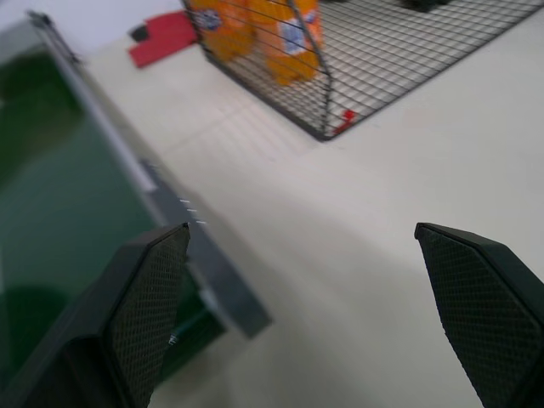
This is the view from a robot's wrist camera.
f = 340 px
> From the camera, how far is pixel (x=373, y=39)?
Somewhere near 35.9 centimeters.
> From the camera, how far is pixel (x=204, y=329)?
Somewhere near 11.9 centimeters.
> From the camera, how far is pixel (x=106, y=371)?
Somewhere near 5.9 centimeters.
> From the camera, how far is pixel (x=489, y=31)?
Somewhere near 31.3 centimeters.
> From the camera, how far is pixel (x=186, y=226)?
Somewhere near 10.6 centimeters.
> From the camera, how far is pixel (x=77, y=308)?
Somewhere near 6.2 centimeters.
